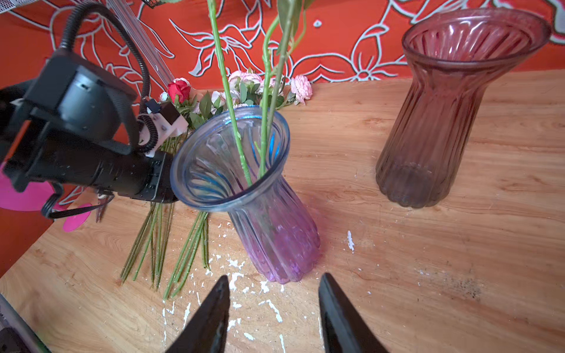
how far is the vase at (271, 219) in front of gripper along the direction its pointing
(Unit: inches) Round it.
~3 inches.
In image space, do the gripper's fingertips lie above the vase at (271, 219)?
No.
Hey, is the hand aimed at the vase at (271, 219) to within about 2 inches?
Yes.
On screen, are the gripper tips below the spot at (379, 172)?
Yes.
